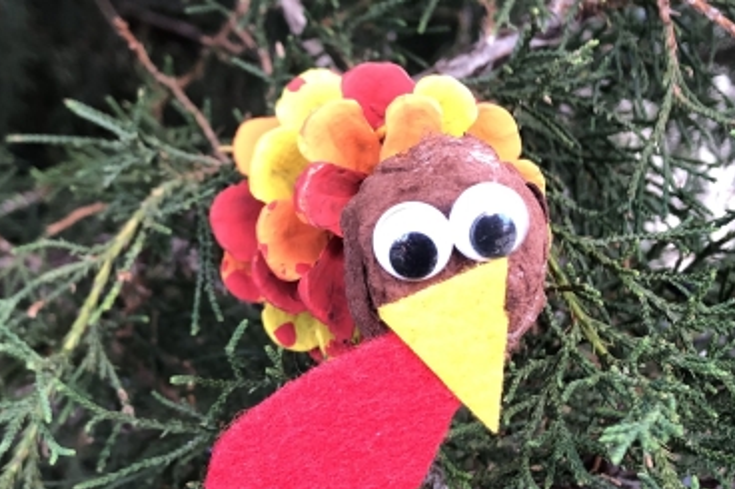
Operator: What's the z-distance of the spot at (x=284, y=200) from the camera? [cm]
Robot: 20.6 cm.
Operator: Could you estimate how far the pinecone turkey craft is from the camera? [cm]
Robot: 18.6 cm.
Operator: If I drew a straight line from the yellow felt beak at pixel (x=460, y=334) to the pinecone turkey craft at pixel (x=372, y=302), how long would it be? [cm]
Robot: 1.4 cm.
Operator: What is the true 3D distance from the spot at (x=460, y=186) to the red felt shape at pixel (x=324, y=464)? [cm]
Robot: 4.7 cm.
